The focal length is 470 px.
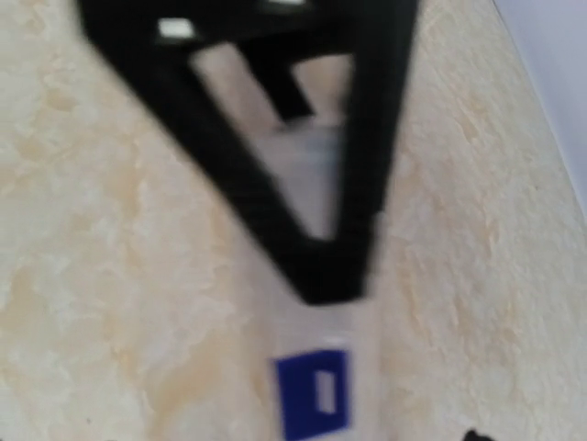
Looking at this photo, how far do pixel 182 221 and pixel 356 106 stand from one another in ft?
0.647

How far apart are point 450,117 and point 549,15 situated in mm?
326

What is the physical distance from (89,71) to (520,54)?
1.946 ft

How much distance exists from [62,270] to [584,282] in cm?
50.0

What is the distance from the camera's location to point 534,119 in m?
0.543

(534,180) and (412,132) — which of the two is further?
(534,180)

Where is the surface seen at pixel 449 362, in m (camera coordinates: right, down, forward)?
(0.116, 0.102, 0.319)

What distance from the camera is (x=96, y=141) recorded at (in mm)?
256

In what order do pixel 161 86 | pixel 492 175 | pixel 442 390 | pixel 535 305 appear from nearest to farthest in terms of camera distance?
pixel 161 86, pixel 442 390, pixel 535 305, pixel 492 175

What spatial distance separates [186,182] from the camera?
0.274 m

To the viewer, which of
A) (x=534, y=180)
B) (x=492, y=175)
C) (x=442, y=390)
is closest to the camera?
(x=442, y=390)

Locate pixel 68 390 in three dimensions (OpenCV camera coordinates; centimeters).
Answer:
(-10.3, 7.9, 19.9)

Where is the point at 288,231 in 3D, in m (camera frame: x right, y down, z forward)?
(0.000, 0.002, 0.098)

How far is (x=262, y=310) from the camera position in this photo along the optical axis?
26.6 centimetres

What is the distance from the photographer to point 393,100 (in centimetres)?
7.9

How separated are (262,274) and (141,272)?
71 millimetres

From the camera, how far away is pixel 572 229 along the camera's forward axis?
0.488 meters

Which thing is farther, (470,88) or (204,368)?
(470,88)

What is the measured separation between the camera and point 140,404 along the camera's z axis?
213 mm

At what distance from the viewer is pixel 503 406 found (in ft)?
1.083

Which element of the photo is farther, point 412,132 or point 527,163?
point 527,163

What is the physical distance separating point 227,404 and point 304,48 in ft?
0.582

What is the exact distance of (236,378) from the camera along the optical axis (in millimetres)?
242
